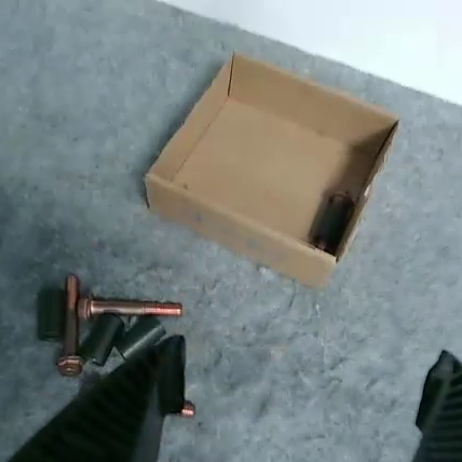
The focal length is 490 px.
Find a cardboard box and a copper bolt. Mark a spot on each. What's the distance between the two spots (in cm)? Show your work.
Cardboard box: at (270, 143), depth ≈ 43.5 cm
Copper bolt: at (90, 307), depth ≈ 35.0 cm
Gap across the image ≈ 19.5 cm
Depth gap = 43.5 - 35.0 = 8.5 cm
Total distance = √(gap across the image² + depth gap²) = √(19.5² + 8.5²) = 21.3 cm
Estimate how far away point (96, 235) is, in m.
0.39
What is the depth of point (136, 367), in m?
0.11
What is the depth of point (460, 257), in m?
0.40
